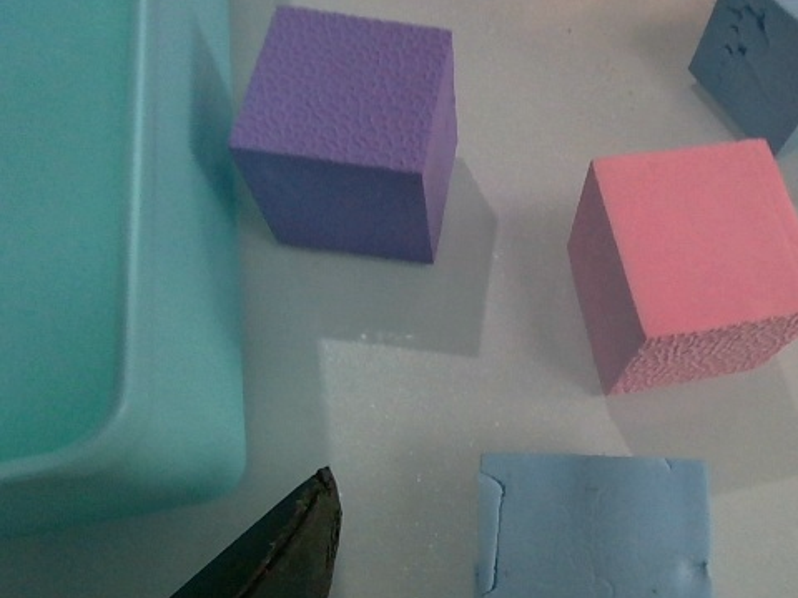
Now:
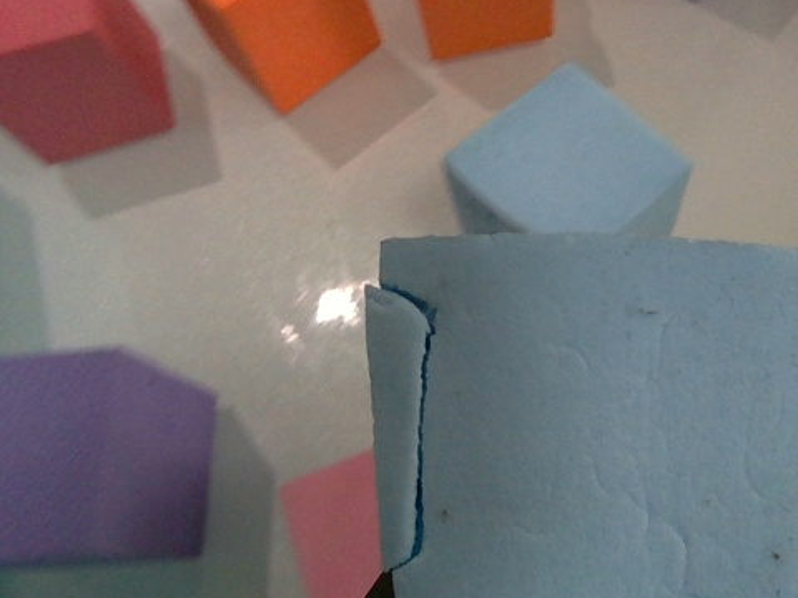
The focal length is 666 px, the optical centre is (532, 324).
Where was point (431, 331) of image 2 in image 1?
moved
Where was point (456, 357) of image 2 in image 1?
moved
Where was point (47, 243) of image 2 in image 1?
out of view
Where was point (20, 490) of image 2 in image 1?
[364, 112]
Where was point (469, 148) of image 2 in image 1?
out of view
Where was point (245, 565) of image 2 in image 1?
[466, 284]
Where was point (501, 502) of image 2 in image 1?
moved
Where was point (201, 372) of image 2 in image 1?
hidden
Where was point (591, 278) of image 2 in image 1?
moved
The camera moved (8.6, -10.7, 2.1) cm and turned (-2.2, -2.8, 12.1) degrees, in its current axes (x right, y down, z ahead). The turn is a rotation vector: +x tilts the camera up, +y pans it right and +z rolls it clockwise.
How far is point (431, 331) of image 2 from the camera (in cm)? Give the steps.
Same point in image 1: it moved, so can't triangulate
Depth ≈ 6.5 cm
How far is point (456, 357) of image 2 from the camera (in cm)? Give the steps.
Same point in image 1: it moved, so can't triangulate
Depth ≈ 6.5 cm
